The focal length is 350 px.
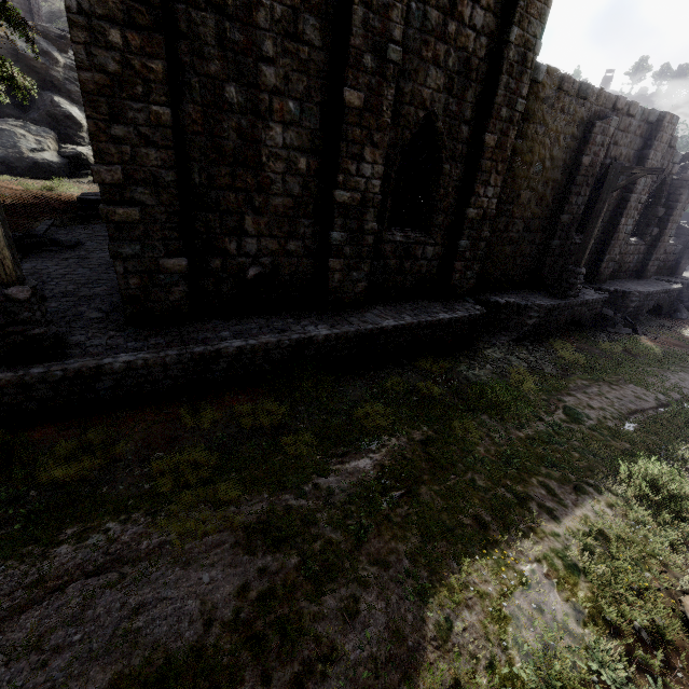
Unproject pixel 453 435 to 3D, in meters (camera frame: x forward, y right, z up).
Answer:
(6.71, 2.12, -1.77)

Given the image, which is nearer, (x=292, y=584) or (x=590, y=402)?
(x=292, y=584)

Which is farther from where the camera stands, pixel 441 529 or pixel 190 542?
pixel 441 529

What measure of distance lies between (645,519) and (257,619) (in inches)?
238

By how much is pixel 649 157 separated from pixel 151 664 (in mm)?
21190

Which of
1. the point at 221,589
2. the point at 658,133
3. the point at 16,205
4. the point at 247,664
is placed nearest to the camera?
the point at 247,664

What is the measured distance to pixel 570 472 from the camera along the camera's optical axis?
20.6ft

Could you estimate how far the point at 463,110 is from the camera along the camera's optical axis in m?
9.41

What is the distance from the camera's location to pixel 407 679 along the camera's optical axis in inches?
128

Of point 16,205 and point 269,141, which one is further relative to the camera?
point 16,205

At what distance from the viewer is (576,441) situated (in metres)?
7.20

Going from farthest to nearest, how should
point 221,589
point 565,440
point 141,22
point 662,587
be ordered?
point 565,440 > point 141,22 > point 662,587 > point 221,589

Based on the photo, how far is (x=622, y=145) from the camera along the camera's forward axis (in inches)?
540

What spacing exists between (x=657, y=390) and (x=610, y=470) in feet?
17.4

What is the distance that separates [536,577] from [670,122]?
746 inches

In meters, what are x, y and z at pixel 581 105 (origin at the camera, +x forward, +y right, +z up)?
(11.66, 8.01, 8.07)

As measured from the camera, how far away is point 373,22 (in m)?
7.09

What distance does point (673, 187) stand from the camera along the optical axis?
699 inches

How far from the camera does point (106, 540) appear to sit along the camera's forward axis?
4.03 metres

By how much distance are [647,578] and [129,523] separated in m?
6.72

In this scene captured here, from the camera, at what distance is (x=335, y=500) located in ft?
16.3

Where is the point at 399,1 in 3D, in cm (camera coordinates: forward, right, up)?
(716, 114, 709)

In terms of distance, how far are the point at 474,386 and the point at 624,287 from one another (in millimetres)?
14015
